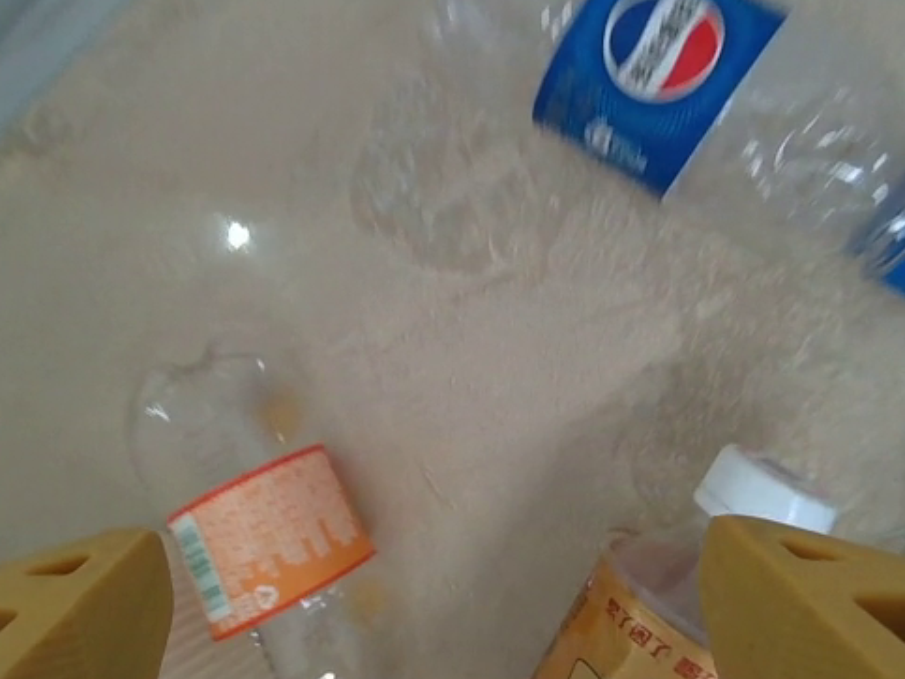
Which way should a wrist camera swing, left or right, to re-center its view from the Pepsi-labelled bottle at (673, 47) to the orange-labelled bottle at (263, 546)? left
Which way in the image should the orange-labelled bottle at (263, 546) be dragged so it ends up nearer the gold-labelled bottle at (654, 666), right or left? right
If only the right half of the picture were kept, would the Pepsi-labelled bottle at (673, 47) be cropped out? no
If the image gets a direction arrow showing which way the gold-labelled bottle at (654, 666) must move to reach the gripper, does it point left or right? left
